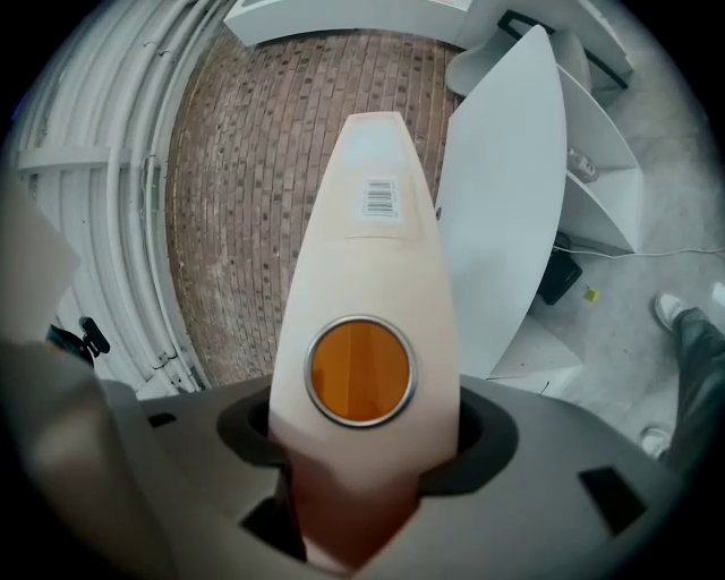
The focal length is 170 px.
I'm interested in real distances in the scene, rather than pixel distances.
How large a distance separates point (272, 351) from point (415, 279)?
1315 mm

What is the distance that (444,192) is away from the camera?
0.606 metres

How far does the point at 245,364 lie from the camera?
120.3cm

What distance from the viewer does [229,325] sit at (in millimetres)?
1062

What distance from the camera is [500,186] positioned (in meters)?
0.281

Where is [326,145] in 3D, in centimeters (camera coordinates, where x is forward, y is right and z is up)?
(65.0, -16.4, 66.3)

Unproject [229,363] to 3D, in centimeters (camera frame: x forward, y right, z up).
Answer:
(122.9, -118.3, -66.6)

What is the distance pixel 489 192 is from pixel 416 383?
0.465 meters

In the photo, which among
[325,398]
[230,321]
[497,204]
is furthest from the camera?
[230,321]

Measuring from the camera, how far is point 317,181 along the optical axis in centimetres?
71.5

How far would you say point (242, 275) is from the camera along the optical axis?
2.988 ft

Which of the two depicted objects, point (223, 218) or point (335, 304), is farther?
point (223, 218)

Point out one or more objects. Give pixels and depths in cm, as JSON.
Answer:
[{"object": "board", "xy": [368, 262], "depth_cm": 8.4}]

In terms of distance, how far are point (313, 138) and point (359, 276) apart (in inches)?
36.37

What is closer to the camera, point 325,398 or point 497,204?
point 325,398

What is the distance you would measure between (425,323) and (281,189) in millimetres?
934

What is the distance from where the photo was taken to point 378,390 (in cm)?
6.1

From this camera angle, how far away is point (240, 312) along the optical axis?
1008 mm
